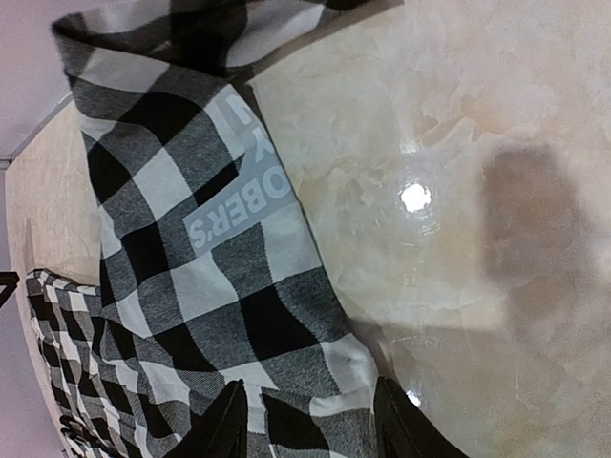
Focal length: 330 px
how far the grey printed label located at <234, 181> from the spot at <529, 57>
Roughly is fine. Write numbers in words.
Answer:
sixteen centimetres
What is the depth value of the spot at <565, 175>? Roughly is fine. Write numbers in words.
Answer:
ten centimetres
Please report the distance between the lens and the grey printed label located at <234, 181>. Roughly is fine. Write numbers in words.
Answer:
seventeen centimetres
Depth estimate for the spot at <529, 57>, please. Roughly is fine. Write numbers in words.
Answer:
ten centimetres
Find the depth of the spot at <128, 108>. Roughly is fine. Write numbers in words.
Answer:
fifteen centimetres
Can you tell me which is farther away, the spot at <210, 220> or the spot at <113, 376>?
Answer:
the spot at <113, 376>
